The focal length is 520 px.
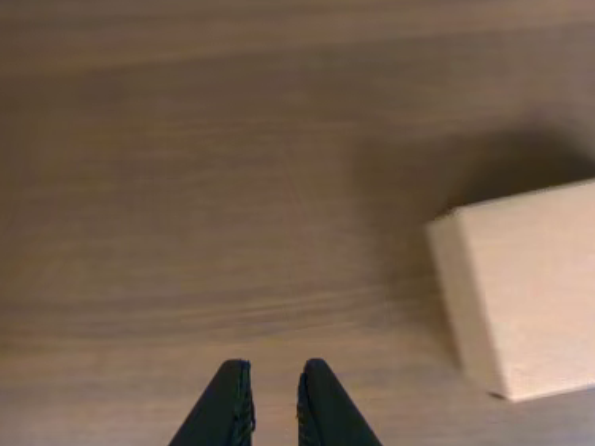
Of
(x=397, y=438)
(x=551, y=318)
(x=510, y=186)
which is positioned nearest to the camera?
(x=551, y=318)

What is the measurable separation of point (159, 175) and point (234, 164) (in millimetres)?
72

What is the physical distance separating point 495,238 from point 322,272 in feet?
0.52

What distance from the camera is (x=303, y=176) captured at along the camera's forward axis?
48.3 centimetres

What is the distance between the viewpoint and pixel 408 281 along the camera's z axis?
467 millimetres

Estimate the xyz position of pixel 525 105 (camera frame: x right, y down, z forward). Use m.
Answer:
(0.217, -0.112, 0.490)

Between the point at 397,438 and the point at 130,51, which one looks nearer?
the point at 397,438

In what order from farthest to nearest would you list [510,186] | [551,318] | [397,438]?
[510,186]
[397,438]
[551,318]

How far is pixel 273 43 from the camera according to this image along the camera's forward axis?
0.50 m

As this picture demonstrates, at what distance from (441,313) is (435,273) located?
0.04 m

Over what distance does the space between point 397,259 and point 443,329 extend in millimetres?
72

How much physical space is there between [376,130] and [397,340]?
0.19 meters

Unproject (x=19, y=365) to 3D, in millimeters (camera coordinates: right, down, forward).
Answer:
(-251, 129, 462)

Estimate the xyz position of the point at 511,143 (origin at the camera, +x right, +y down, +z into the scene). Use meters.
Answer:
(0.201, -0.075, 0.485)

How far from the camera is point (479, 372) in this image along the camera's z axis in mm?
408

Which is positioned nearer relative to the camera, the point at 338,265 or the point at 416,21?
the point at 338,265

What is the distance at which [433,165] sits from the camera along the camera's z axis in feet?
1.58

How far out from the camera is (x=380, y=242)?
0.47 metres

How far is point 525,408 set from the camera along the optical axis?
449 millimetres

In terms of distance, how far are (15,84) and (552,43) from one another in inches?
21.04

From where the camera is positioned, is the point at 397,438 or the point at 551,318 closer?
the point at 551,318

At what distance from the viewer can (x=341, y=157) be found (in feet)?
1.59

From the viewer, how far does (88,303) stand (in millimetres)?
469
